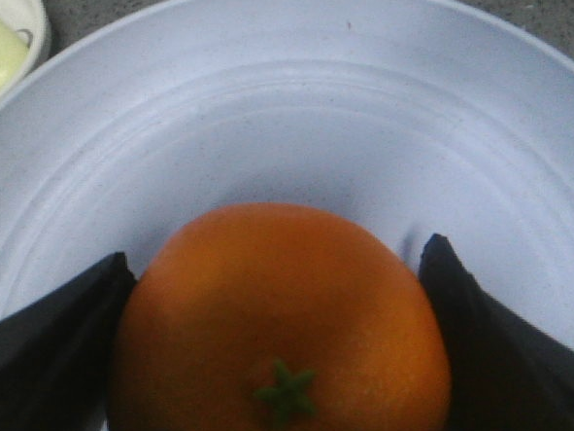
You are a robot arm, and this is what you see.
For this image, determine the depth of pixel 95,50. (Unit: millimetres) 144 mm.
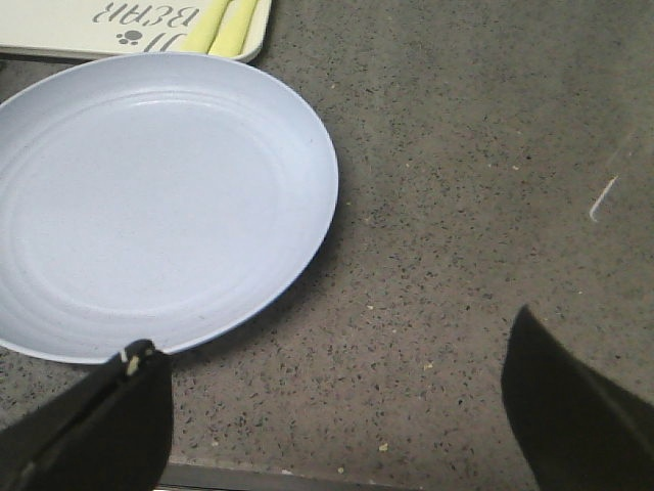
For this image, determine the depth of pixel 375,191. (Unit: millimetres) 328 mm.
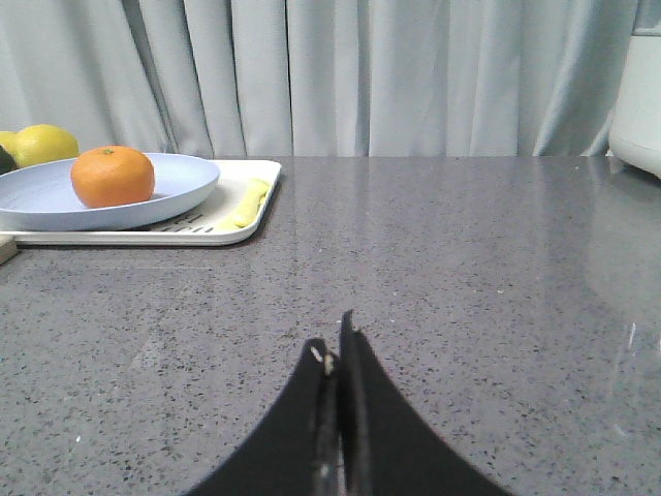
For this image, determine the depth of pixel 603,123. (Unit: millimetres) 705 mm.
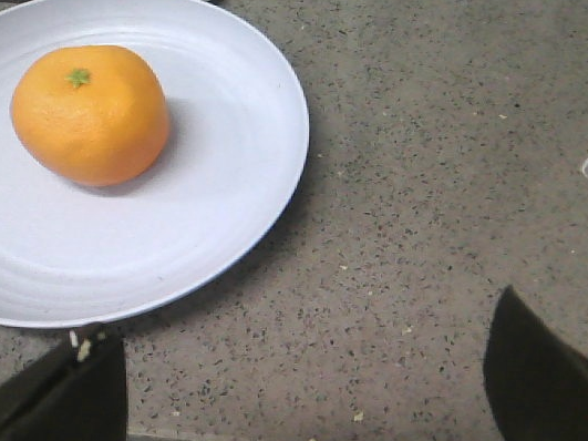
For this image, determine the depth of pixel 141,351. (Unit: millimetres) 254 mm.
